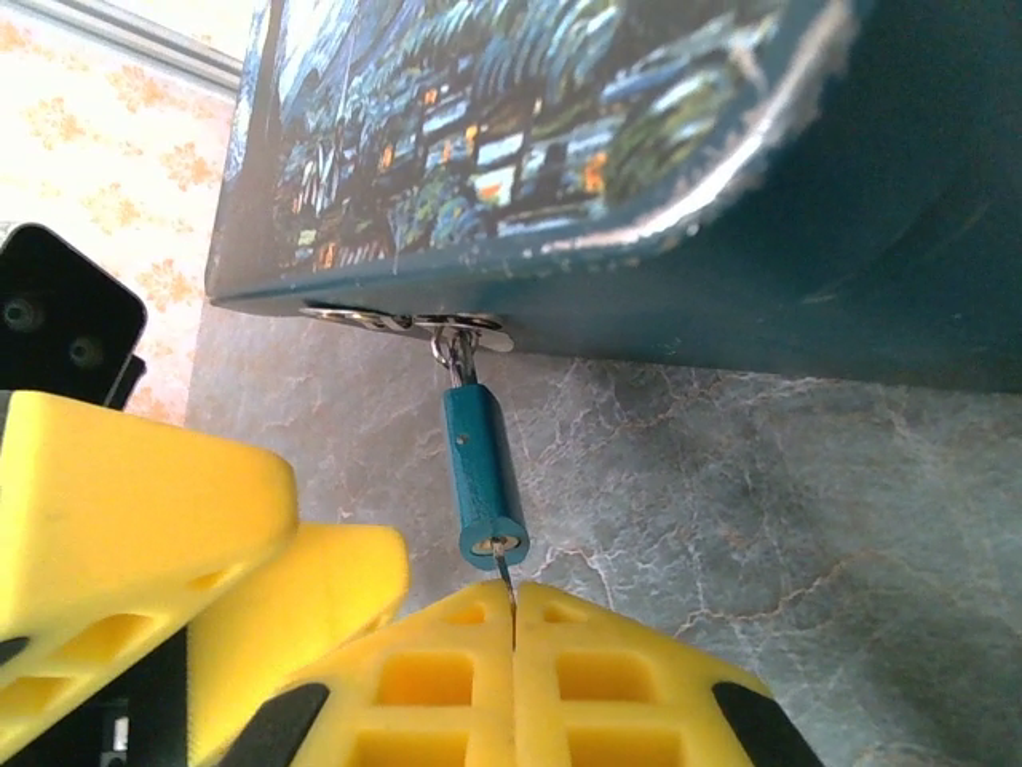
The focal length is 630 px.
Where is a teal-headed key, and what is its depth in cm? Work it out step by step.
Position in the image: (484, 480)
Edges: (474, 383), (493, 537)
Span in the image = √((493 - 474)² + (537 - 383)²) = 155 px
True span ≈ 2.5 cm
Depth = focal length · true span / span in the image = 630 · 2.5 / 155 = 10.2 cm
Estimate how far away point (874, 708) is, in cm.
8.9
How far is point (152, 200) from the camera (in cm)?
68.0
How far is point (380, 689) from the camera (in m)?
0.067
